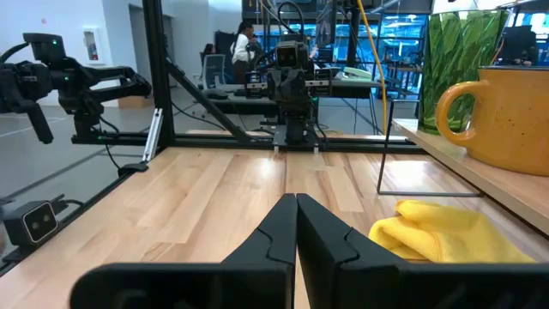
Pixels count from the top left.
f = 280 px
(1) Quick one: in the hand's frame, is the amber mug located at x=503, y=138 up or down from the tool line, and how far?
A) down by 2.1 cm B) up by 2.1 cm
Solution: A) down by 2.1 cm
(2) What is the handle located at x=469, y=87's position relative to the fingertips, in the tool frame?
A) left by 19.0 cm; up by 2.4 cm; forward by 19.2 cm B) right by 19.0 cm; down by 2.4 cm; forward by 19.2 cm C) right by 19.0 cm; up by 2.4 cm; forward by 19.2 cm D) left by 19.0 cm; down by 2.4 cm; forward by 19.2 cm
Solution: C) right by 19.0 cm; up by 2.4 cm; forward by 19.2 cm
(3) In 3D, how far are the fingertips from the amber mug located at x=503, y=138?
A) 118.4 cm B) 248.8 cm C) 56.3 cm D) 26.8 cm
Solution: D) 26.8 cm
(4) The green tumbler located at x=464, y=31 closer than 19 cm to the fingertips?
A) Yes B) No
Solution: B) No
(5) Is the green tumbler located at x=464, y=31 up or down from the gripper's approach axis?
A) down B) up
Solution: B) up
